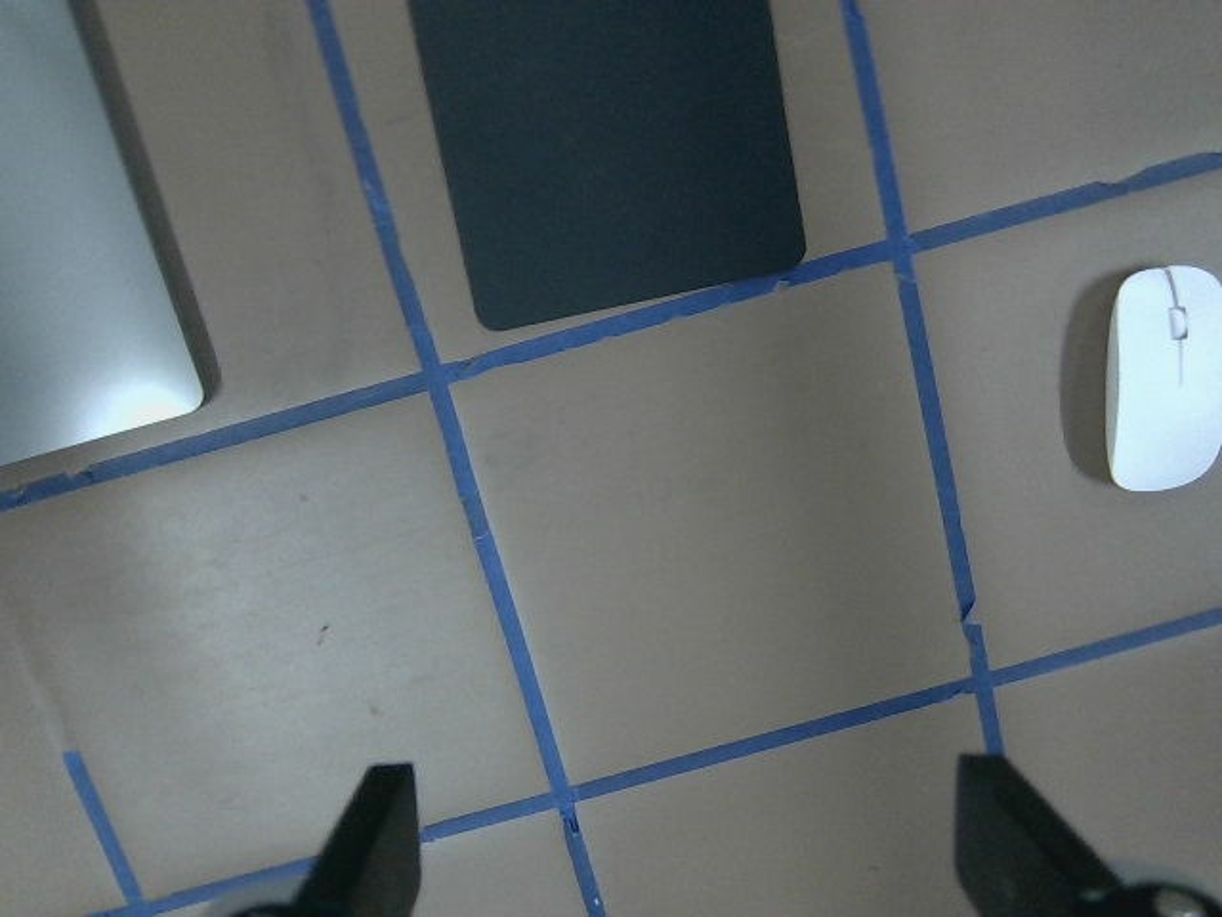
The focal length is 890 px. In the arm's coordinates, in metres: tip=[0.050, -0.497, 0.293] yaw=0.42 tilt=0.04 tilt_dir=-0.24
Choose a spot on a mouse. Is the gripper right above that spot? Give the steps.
Mouse: pixel (1165, 342)
Spot straight below the gripper: (621, 493)
Gap right in the image ~ 0.263 m
Gap up in the image ~ 0.071 m
Image right, in the arm's axes = (cos(yaw), sin(yaw)) = (cos(0.42), sin(0.42)) = (0.913, 0.408)
Image up, in the arm's axes = (-sin(yaw), cos(yaw)) = (-0.408, 0.913)
Move = gap right * image right + gap up * image up = 0.263 * (0.913, 0.408) + 0.071 * (-0.408, 0.913) = (0.211, 0.172) m
New position = tip + move = (0.050, -0.497) + (0.211, 0.172) = (0.261, -0.325) m
Distance to move = sqrt(0.211**2 + 0.172**2) = 0.272 m
Lined up (within 0.02 m)? 0.272 >= 0.02, so no
